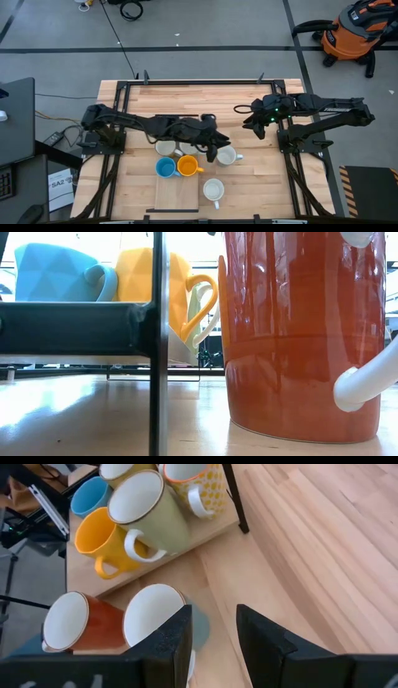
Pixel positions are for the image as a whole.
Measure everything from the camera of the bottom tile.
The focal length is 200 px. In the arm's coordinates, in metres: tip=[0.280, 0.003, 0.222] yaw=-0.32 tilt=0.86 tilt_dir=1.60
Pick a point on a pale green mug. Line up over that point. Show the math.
Pale green mug: pixel (146, 510)
Where the gripper would land: (262, 649)
Error right in the image ≈ -0.111 m
Error up in the image ≈ 0.167 m
Image right, in the arm's axes = (cos(yaw), sin(yaw)) = (cos(-0.32), sin(-0.32)) = (0.949, -0.315)
Image up, in the arm's axes = (-sin(yaw), cos(yaw)) = (0.315, 0.949)
Move = error right × image right + error up × image up = -0.111 × (0.949, -0.315) + 0.167 × (0.315, 0.949) = (-0.053, 0.193) m
New position = tip + move = (0.280, 0.003) + (-0.053, 0.193) = (0.227, 0.196) m
Length of the move = √((-0.053)² + 0.193²) = 0.200 m
Lined up to begin with (within 0.02 m)? 0.200 ≥ 0.02, so no
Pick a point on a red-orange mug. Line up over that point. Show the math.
Red-orange mug: pixel (74, 626)
Where the gripper would land: (262, 649)
Error right in the image ≈ -0.252 m
Error up in the image ≈ 0.029 m
Image right, in the arm's axes = (cos(yaw), sin(yaw)) = (cos(-0.32), sin(-0.32)) = (0.949, -0.315)
Image up, in the arm's axes = (-sin(yaw), cos(yaw)) = (0.315, 0.949)
Move = error right × image right + error up × image up = -0.252 × (0.949, -0.315) + 0.029 × (0.315, 0.949) = (-0.230, 0.107) m
New position = tip + move = (0.280, 0.003) + (-0.230, 0.107) = (0.050, 0.110) m
Length of the move = √((-0.230)² + 0.107²) = 0.254 m
Lined up to begin with (within 0.02 m)? 0.254 ≥ 0.02, so no
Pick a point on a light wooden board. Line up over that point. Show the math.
Light wooden board: pixel (208, 529)
Where the gripper would land: (262, 649)
Error right in the image ≈ -0.062 m
Error up in the image ≈ 0.203 m
Image right, in the arm's axes = (cos(yaw), sin(yaw)) = (cos(-0.32), sin(-0.32)) = (0.949, -0.315)
Image up, in the arm's axes = (-sin(yaw), cos(yaw)) = (0.315, 0.949)
Move = error right × image right + error up × image up = -0.062 × (0.949, -0.315) + 0.203 × (0.315, 0.949) = (0.005, 0.212) m
New position = tip + move = (0.280, 0.003) + (0.005, 0.212) = (0.285, 0.215) m
Length of the move = √(0.005² + 0.212²) = 0.212 m
Lined up to begin with (within 0.02 m)? 0.212 ≥ 0.02, so no
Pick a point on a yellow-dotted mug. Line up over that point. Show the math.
Yellow-dotted mug: pixel (196, 482)
Where the gripper would land: (262, 649)
Error right in the image ≈ -0.045 m
Error up in the image ≈ 0.207 m
Image right, in the arm's axes = (cos(yaw), sin(yaw)) = (cos(-0.32), sin(-0.32)) = (0.949, -0.315)
Image up, in the arm's axes = (-sin(yaw), cos(yaw)) = (0.315, 0.949)
Move = error right × image right + error up × image up = -0.045 × (0.949, -0.315) + 0.207 × (0.315, 0.949) = (0.023, 0.211) m
New position = tip + move = (0.280, 0.003) + (0.023, 0.211) = (0.303, 0.214) m
Length of the move = √(0.023² + 0.211²) = 0.212 m
Lined up to begin with (within 0.02 m)? 0.212 ≥ 0.02, so no
